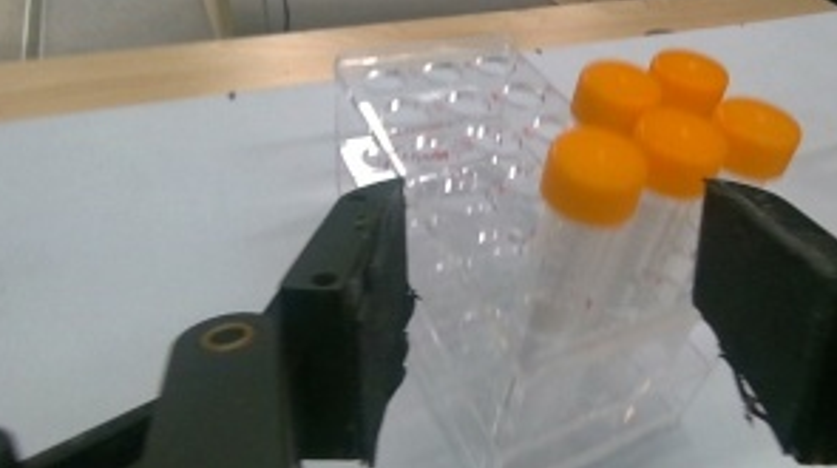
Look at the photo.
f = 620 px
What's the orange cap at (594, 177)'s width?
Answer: Best guess: 2.1 centimeters.
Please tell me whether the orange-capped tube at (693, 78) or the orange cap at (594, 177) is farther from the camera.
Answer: The orange-capped tube is further away.
